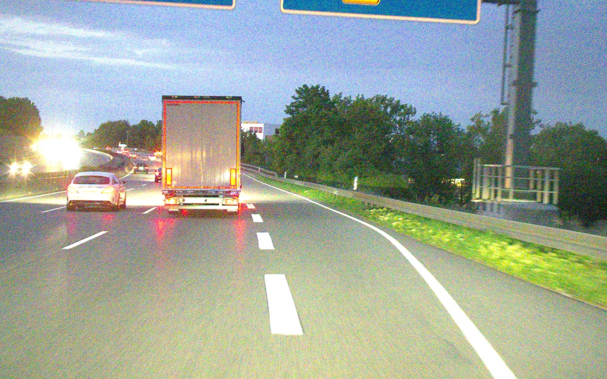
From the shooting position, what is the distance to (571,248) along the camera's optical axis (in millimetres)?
16901

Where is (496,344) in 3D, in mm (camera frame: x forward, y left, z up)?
(10312, -1741, -1387)

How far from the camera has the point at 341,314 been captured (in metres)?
12.3

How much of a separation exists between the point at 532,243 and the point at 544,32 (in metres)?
14.5

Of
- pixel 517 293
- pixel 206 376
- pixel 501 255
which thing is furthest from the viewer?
pixel 501 255

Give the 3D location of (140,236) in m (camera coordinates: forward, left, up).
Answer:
(25.45, 3.63, -1.04)

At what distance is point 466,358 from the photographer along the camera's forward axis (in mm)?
9478

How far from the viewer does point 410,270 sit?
704 inches

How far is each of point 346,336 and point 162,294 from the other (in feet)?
13.2

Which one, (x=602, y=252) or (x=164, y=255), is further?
(x=164, y=255)

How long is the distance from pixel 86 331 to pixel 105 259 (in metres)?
8.19

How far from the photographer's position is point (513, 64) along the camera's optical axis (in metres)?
33.7

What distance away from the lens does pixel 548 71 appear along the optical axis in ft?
105

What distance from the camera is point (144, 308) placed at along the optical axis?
495 inches

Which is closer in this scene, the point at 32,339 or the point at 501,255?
the point at 32,339

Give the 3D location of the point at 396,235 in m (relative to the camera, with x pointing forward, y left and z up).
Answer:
(27.21, -2.20, -1.09)

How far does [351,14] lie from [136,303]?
20.0 metres

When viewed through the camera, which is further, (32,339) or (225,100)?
(225,100)

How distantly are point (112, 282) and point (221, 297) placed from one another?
2351mm

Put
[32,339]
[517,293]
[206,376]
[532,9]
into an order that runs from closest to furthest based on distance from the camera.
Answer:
[206,376] → [32,339] → [517,293] → [532,9]

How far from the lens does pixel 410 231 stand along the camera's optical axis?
29301 mm

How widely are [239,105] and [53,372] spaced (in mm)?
27362

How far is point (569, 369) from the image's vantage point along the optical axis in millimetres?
8988
